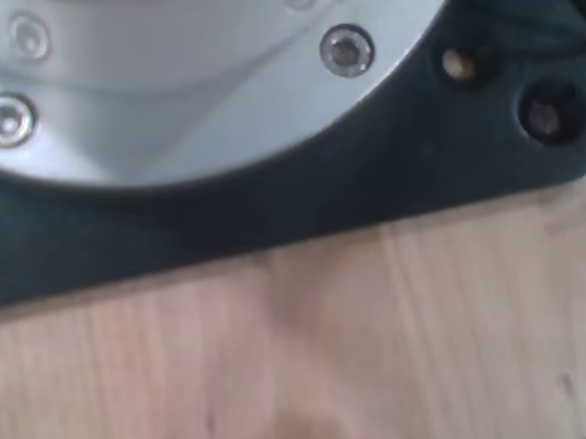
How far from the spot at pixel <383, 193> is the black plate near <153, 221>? Roughly 4.4 cm.
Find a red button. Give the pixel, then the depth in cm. I don't see any red button in this image.
